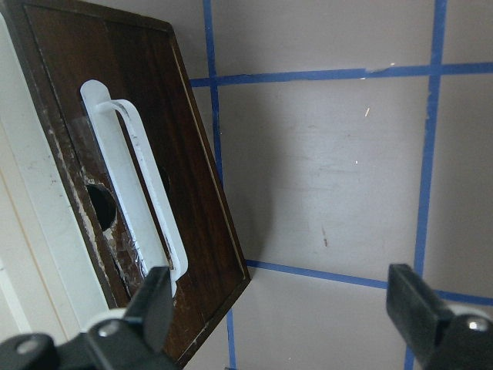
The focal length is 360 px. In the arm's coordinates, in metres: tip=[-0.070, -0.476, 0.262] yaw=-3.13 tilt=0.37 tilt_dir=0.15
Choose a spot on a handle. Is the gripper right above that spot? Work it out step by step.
Handle: at (100, 105)
Where the gripper would land: (354, 161)
Offset right in the picture ~ -0.184 m
Offset up in the picture ~ 0.067 m
Picture right, in the arm's axes = (cos(yaw), sin(yaw)) = (cos(-3.13), sin(-3.13)) = (-1.000, -0.012)
Picture up, in the arm's axes = (-sin(yaw), cos(yaw)) = (0.012, -1.000)
Move = offset right * picture right + offset up * picture up = -0.184 * (-1.000, -0.012) + 0.067 * (0.012, -1.000) = (0.185, -0.065) m
Goal = tip + move = (-0.070, -0.476) + (0.185, -0.065) = (0.115, -0.541) m
Distance to move = sqrt(0.185**2 + (-0.065)**2) = 0.196 m
Lined up (within 0.02 m)? 0.196 >= 0.02, so no
